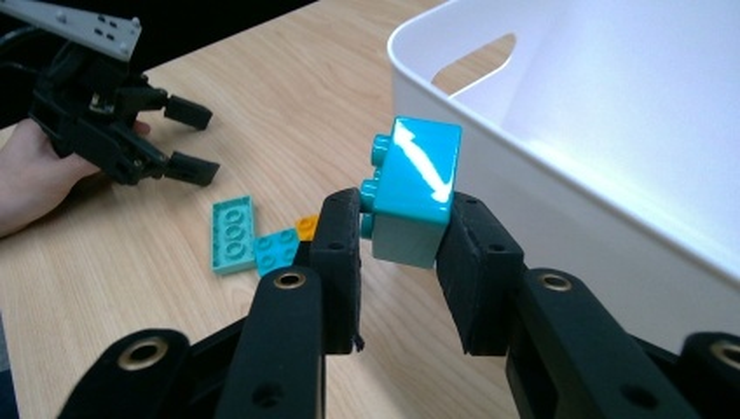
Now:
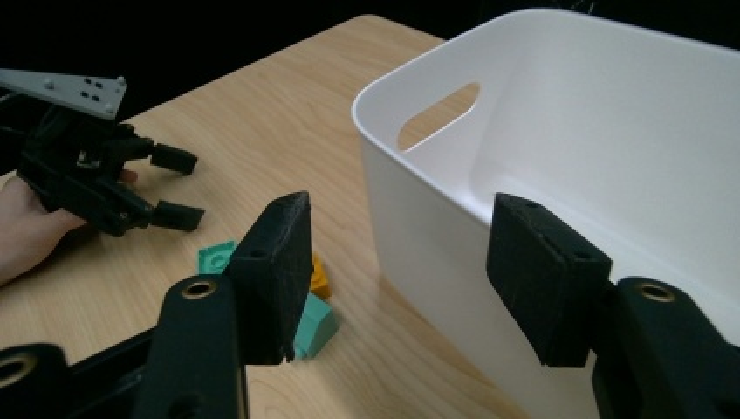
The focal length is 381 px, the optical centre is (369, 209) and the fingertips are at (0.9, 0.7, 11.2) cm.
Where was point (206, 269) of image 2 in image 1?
[221, 224]
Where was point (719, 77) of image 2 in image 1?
out of view
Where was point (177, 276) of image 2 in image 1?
[191, 230]
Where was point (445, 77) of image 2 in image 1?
[482, 25]
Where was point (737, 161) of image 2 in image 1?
out of view
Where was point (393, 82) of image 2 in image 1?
[431, 22]
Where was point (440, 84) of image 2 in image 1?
[476, 32]
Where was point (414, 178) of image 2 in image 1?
[464, 119]
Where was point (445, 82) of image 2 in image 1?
[482, 30]
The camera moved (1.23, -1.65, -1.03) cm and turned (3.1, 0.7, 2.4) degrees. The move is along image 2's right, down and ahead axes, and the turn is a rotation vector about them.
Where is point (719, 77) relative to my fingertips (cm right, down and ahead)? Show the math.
In image 1: out of view, so can't triangulate
Estimated depth ≈ 20.7 cm
Right of the camera ≈ 19.2 cm
Down from the camera ≈ -7.2 cm
Offset = (right, down, depth) - fingertips = (19.2, -7.2, 20.7) - (0.9, 0.7, 11.2) = (18.3, -7.9, 9.5) cm
Would the fingertips close on that exact spot? no
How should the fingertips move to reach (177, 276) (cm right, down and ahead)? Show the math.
In image 1: (191, 230)
Lens distortion: small, but there's too little parallax to triangulate reliably
Estimated depth ≈ 31.4 cm
Right of the camera = (x - centre x) × depth / focal length = (177 - 369) × 31.4 / 381 = -15.8 cm
Down from the camera = (y - centre y) × depth / focal length = (276 - 209) × 31.4 / 381 = 5.5 cm
Offset = (right, down, depth) - fingertips = (-15.8, 5.5, 31.4) - (0.9, 0.7, 11.2) = (-16.7, 4.8, 20.2) cm
Would the fingertips close on that exact spot? no
